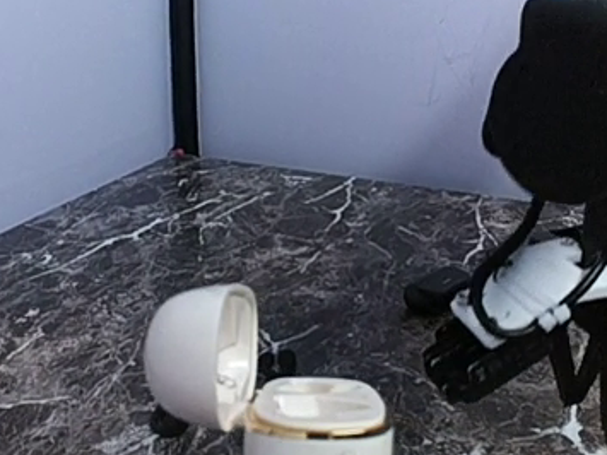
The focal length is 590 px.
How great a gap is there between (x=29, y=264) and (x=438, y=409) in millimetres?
406

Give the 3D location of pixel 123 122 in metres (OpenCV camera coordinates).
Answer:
(-0.263, -0.151, 0.823)

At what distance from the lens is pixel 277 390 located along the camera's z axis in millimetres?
88

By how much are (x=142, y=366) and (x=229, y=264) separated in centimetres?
17.0

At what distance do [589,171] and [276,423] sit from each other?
14.0cm

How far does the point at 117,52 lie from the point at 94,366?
53.1 cm

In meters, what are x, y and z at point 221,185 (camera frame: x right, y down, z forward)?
(-0.107, -0.054, 0.759)

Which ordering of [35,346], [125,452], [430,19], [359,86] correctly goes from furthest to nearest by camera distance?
[359,86], [430,19], [35,346], [125,452]

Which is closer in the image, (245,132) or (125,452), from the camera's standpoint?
(125,452)

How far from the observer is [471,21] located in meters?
0.72

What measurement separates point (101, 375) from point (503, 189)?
0.60 meters

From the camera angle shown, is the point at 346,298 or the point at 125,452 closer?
the point at 125,452

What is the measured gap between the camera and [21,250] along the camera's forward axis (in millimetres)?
567

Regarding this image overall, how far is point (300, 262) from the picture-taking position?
556 mm

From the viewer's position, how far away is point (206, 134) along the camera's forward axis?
963 mm

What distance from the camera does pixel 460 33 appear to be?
73.0cm

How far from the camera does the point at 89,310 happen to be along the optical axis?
46.9 cm

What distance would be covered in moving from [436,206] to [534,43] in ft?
1.70

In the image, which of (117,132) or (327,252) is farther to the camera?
(117,132)

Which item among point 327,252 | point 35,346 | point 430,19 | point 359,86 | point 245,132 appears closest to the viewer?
point 35,346

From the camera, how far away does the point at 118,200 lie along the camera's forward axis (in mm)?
702

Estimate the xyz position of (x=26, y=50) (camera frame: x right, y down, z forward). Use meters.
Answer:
(-0.336, -0.209, 0.633)

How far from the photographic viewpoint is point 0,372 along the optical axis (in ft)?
1.25
